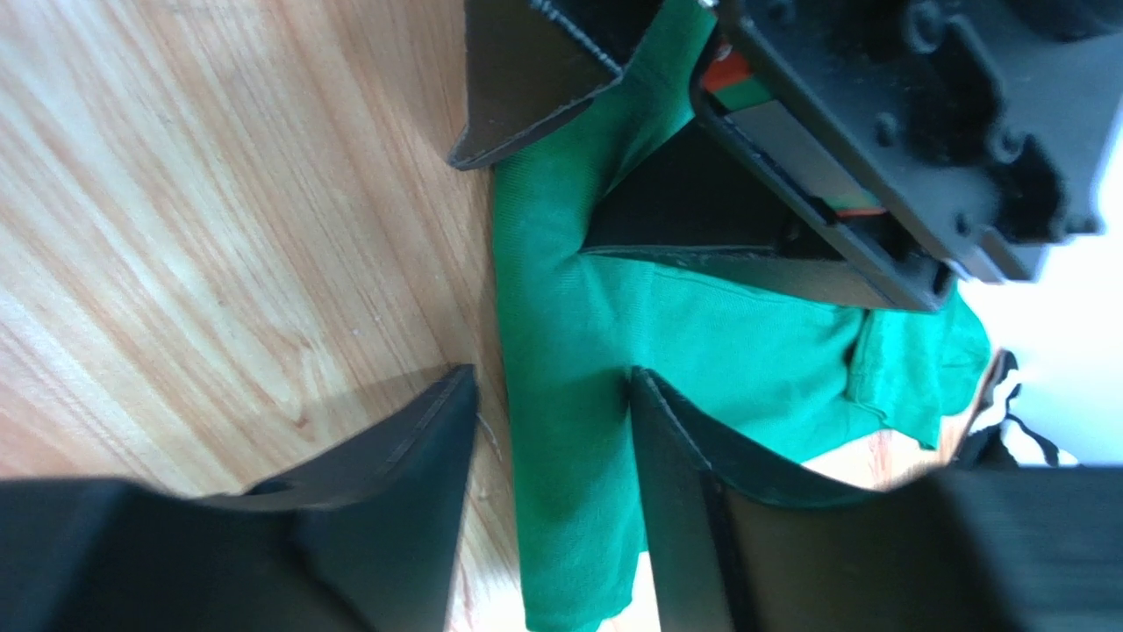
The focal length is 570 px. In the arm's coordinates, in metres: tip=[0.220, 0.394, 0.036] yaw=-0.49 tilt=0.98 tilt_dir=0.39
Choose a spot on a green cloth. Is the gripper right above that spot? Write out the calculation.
Green cloth: pixel (812, 374)
Spot straight below the gripper: (534, 373)
Gap right in the picture ≈ 0.175 m
Gap up in the picture ≈ -0.037 m
Picture right, in the arm's axes = (cos(yaw), sin(yaw)) = (cos(-0.49), sin(-0.49)) = (0.882, -0.471)
Picture up, in the arm's axes = (-sin(yaw), cos(yaw)) = (0.471, 0.882)
Move = gap right × picture right + gap up × picture up = 0.175 × (0.882, -0.471) + (-0.037) × (0.471, 0.882) = (0.137, -0.115) m
New position = tip + move = (0.220, 0.394) + (0.137, -0.115) = (0.357, 0.279) m
Length of the move = √(0.137² + (-0.115)²) = 0.179 m
Lined up (within 0.02 m)? 0.179 ≥ 0.02, so no
